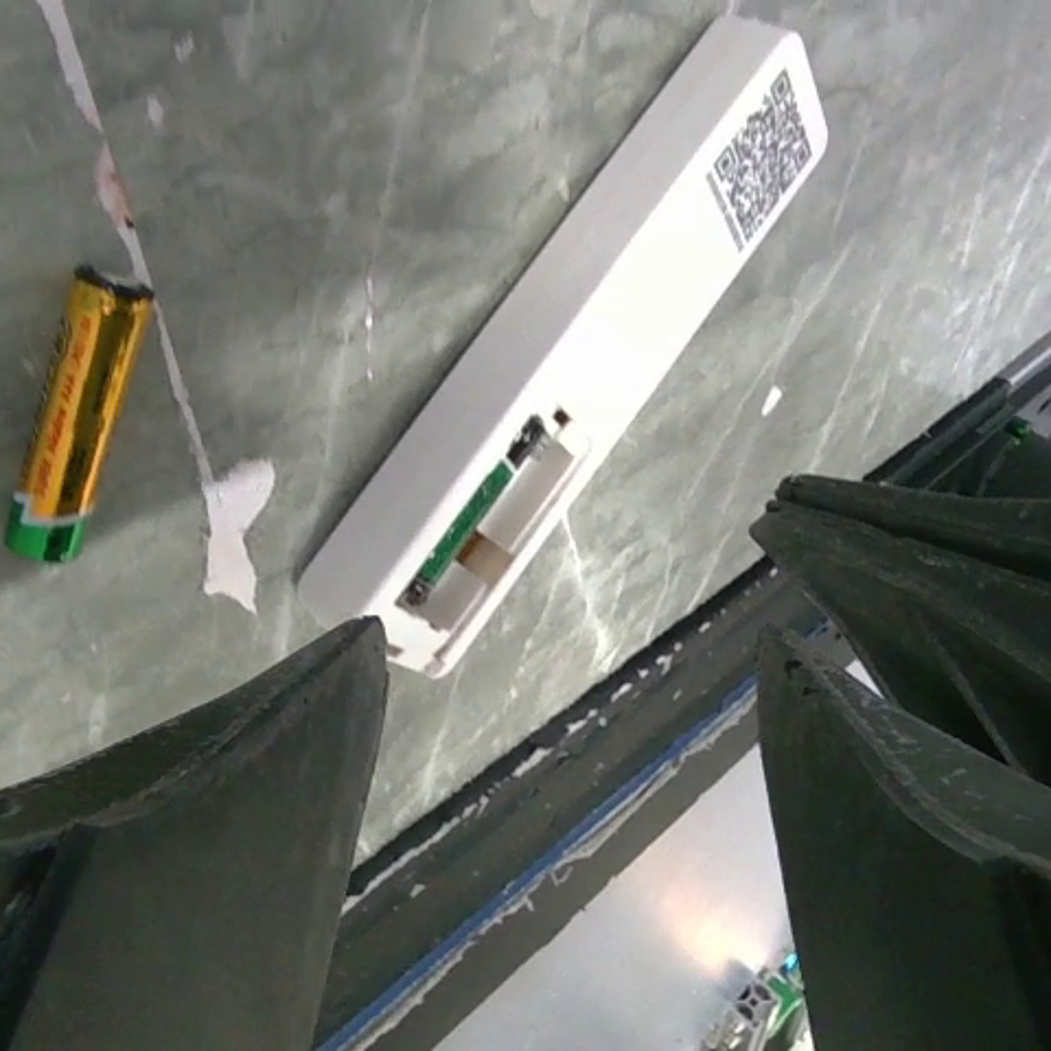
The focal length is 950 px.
Query: How long is the gold battery in centimeters? No need to be exact. Tell me briefly.
Result: Approximately 4 cm.
